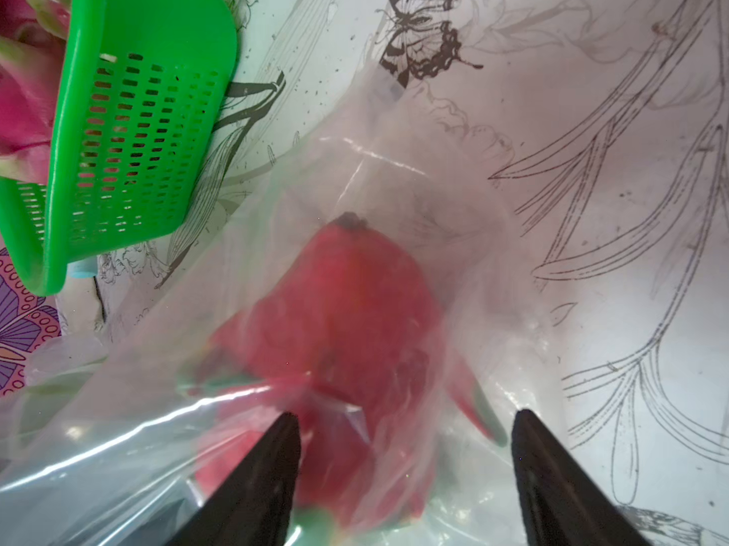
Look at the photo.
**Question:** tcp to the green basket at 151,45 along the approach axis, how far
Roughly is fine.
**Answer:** The green basket at 151,45: 6 inches.

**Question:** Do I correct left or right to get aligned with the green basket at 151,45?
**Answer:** That's left.

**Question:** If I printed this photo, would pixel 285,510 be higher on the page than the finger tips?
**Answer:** No.

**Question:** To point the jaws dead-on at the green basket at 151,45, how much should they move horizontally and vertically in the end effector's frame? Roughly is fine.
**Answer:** You'd move 6 inches left and 4 inches up.

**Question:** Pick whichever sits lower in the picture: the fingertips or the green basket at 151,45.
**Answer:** In the picture, the fingertips appear lower than the green basket at 151,45.

